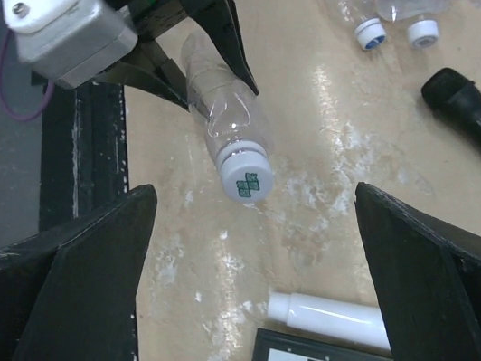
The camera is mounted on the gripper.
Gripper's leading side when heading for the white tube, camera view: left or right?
right
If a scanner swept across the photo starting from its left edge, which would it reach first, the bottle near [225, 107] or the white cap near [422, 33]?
the bottle
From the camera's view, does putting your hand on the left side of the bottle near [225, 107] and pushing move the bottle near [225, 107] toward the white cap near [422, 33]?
yes
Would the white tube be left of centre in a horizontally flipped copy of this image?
yes
